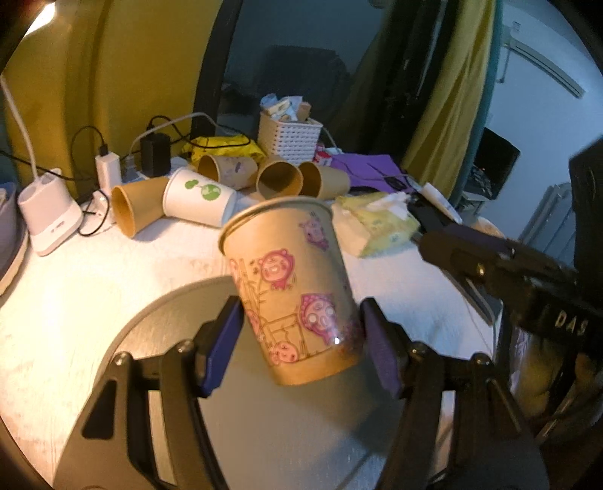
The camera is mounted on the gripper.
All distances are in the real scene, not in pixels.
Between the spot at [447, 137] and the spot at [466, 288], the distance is 82 cm.
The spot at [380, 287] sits 28 cm from the camera.
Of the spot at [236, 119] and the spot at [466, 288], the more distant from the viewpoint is the spot at [236, 119].
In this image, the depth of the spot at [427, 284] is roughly 31 cm.
